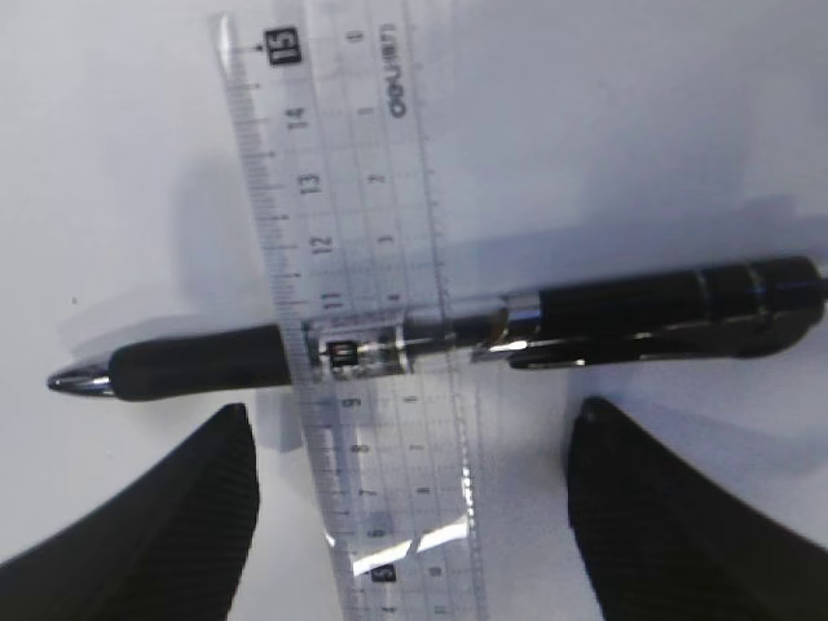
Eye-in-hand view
Is the black pen near (544, 325) inside 2 centimetres of the manipulator's finger tips?
Answer:
No
